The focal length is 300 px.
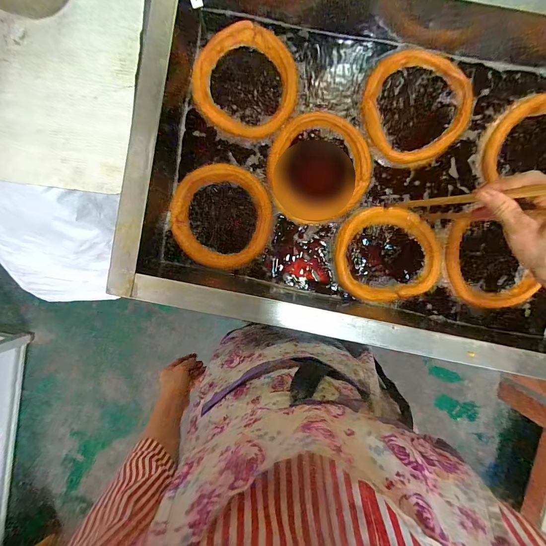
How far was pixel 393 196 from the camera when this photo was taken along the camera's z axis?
56.8cm

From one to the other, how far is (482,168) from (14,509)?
81.85 inches

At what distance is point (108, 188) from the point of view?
521 mm

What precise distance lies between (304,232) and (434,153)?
0.281 m

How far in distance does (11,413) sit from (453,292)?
1.789m

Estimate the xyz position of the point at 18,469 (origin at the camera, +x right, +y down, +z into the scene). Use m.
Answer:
(-1.127, 0.872, 1.346)

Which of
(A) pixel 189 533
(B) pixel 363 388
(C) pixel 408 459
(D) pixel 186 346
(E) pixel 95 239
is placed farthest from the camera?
(D) pixel 186 346

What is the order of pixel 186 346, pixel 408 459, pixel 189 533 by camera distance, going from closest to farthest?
pixel 189 533, pixel 408 459, pixel 186 346

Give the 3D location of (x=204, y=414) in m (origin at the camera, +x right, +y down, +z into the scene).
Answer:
(-0.092, 0.189, 0.407)

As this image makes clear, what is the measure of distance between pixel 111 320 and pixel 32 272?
0.529 m

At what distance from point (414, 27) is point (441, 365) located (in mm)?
1328

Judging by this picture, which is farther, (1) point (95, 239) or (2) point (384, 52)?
(1) point (95, 239)

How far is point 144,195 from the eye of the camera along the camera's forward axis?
0.484 metres

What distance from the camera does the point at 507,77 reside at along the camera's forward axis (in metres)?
0.553

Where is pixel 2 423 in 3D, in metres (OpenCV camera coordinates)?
(-1.219, 0.676, 1.368)

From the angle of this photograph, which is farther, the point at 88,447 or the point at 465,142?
the point at 88,447

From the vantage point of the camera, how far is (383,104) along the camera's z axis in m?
0.557

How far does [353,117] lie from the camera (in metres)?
0.562

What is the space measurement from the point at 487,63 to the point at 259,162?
17.88 inches

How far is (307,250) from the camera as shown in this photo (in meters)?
0.577

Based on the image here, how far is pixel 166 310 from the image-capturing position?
4.432 ft

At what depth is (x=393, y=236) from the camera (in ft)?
1.869

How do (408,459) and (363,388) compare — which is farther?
(363,388)
